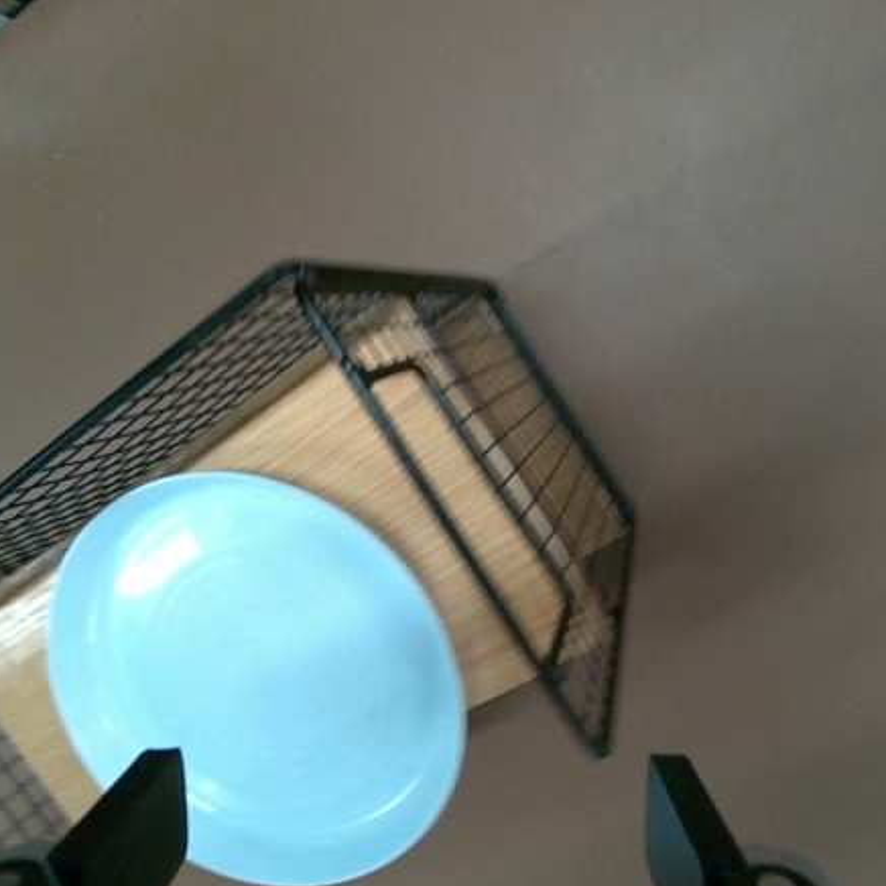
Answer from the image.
From fingertips to the plate near (238, 626), what's the distance? Answer in a sentence.
Answer:
It's 7 inches.
